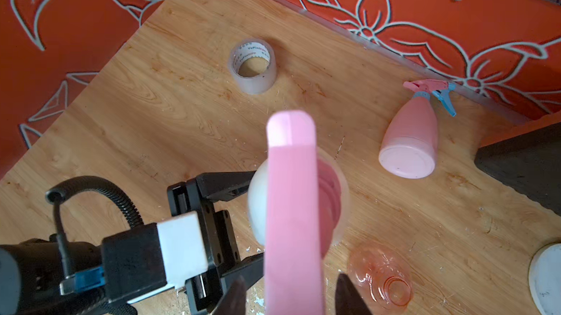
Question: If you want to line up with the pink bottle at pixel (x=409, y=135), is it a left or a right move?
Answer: right

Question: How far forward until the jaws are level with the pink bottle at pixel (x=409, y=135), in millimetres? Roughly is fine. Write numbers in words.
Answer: two hundred seventy-two millimetres

